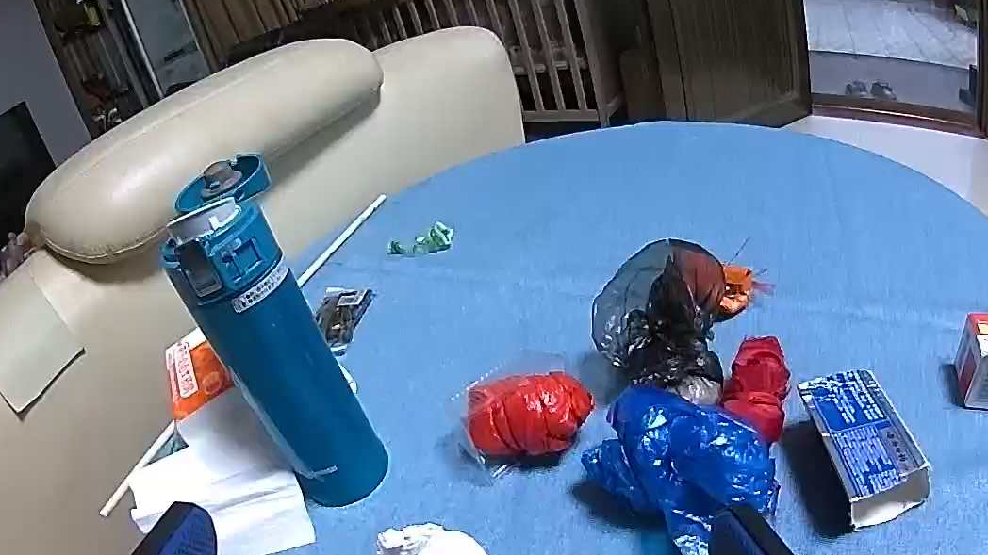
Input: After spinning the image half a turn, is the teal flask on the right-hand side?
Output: Yes
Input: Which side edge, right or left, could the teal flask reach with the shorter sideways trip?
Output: Left
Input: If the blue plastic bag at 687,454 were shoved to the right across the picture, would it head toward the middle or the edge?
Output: The edge
